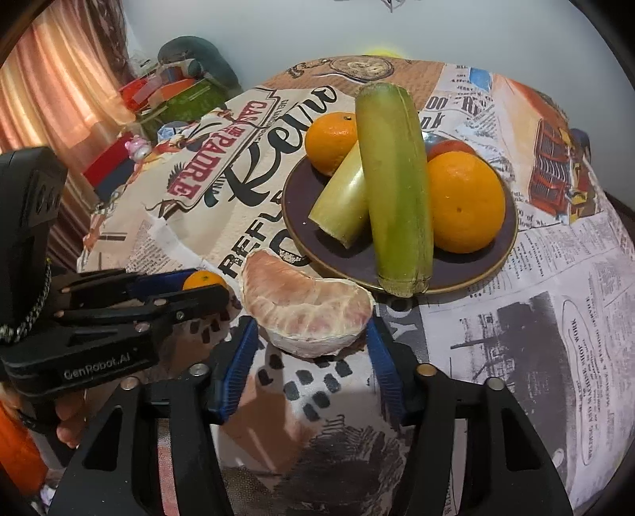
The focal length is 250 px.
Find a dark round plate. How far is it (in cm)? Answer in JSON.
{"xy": [453, 271], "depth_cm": 13.2}
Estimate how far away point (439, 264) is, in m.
0.140
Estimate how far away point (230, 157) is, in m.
0.295
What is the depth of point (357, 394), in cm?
11.3
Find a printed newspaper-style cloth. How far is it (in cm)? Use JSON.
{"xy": [312, 441], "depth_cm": 10.1}
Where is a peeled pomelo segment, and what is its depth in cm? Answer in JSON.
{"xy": [312, 318], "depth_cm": 11.8}
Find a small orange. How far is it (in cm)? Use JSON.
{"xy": [331, 137], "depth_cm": 17.5}
